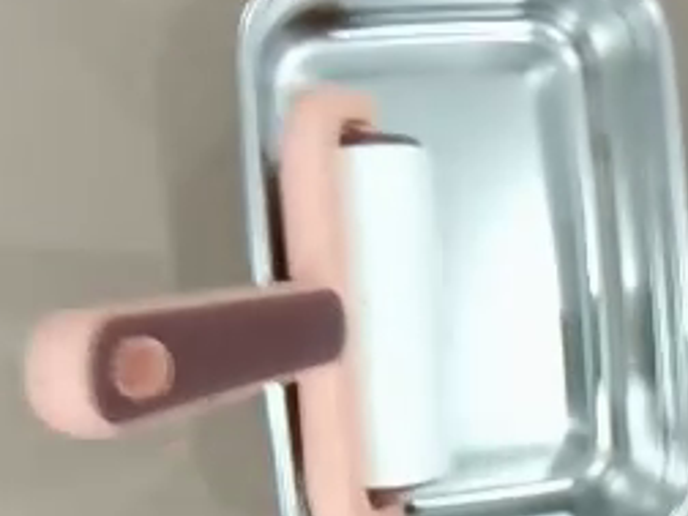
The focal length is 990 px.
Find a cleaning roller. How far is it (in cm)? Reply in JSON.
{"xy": [342, 328], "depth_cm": 27.7}
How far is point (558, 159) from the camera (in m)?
0.334
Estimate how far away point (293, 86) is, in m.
0.314
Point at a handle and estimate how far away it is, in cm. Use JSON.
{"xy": [105, 369], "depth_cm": 17.2}
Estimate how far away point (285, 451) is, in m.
0.276
